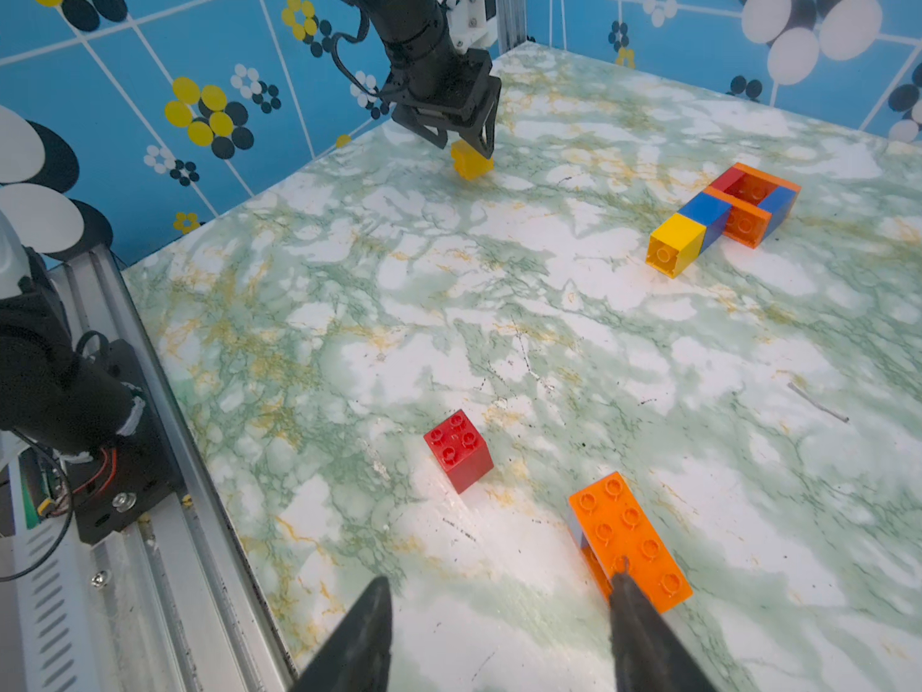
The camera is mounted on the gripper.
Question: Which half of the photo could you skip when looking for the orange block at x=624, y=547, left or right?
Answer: Left.

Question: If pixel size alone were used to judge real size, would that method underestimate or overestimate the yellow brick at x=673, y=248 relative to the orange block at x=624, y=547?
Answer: Underestimate.

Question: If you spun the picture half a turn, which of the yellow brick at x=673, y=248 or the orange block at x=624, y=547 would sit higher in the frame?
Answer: The orange block.

